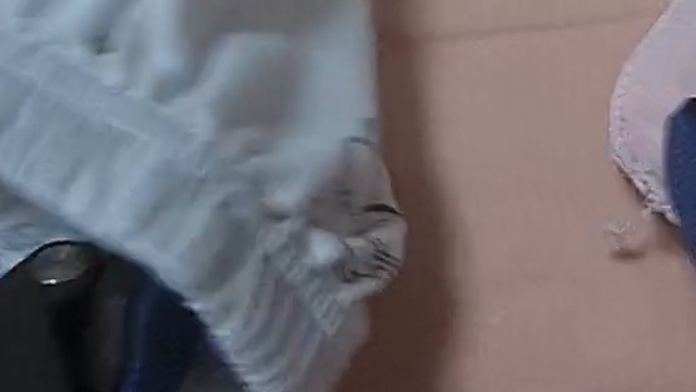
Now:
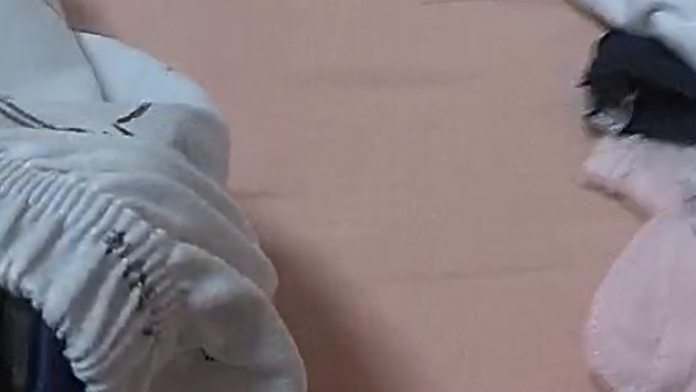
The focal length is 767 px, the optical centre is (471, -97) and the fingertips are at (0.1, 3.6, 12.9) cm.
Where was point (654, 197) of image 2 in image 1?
out of view
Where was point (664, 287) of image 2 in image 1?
out of view
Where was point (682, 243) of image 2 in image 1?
out of view
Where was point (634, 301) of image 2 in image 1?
[678, 75]
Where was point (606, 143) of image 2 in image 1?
out of view
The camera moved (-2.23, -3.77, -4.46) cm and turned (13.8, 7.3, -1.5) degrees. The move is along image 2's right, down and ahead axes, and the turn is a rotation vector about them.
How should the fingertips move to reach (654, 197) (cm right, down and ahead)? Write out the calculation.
Same point in image 1: out of view, so can't triangulate
Depth by eye ≈ 21.7 cm
Right of the camera ≈ 5.5 cm
Down from the camera ≈ 8.9 cm
From the fingertips = (right, down, depth) - fingertips = (5.5, 8.9, 21.7) - (0.1, 3.6, 12.9) = (5.4, 5.3, 8.8) cm
Would the fingertips close on that exact spot? no
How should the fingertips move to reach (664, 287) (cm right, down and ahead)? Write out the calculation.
Same point in image 1: out of view, so can't triangulate
Depth by eye ≈ 17.8 cm
Right of the camera ≈ 5.0 cm
Down from the camera ≈ 10.0 cm
From the fingertips = (right, down, depth) - fingertips = (5.0, 10.0, 17.8) - (0.1, 3.6, 12.9) = (4.9, 6.4, 4.9) cm
Would the fingertips close on that exact spot? no
